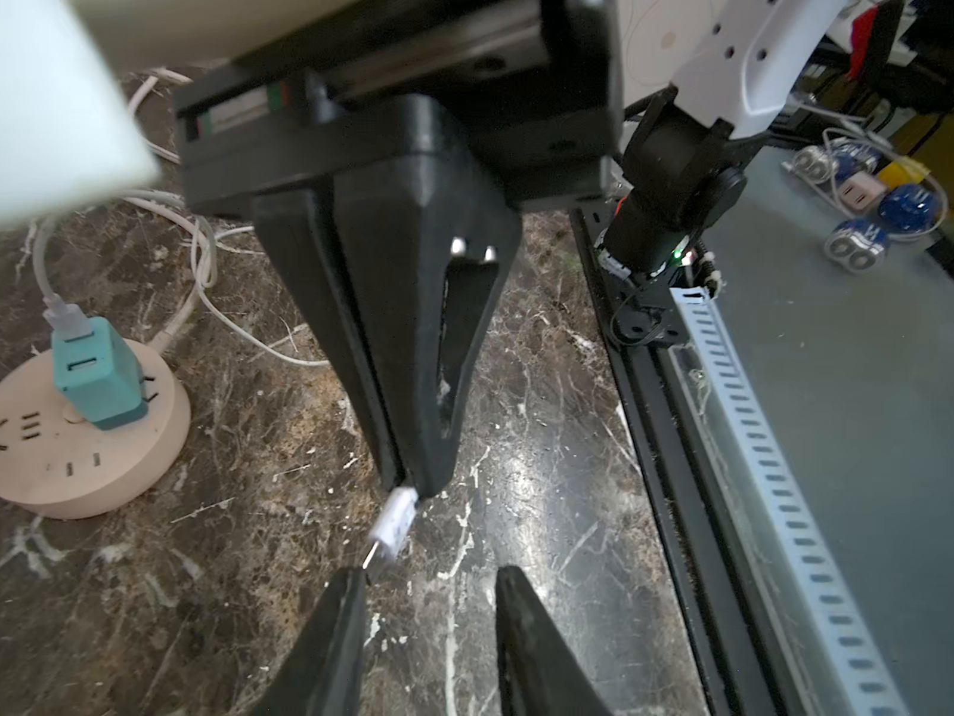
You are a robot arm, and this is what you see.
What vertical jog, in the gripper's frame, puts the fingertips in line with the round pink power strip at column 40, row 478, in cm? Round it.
down: 6 centimetres
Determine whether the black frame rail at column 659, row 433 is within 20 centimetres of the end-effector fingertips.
no
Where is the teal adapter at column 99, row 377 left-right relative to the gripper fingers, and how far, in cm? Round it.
left: 17 centimetres
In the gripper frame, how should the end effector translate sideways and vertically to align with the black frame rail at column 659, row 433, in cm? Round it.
right: 18 centimetres / down: 11 centimetres
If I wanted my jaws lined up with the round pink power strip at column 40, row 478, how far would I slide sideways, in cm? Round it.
left: 21 centimetres
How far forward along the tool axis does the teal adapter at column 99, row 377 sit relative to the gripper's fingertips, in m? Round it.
0.11 metres
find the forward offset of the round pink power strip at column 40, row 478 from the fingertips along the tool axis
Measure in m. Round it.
0.10 metres
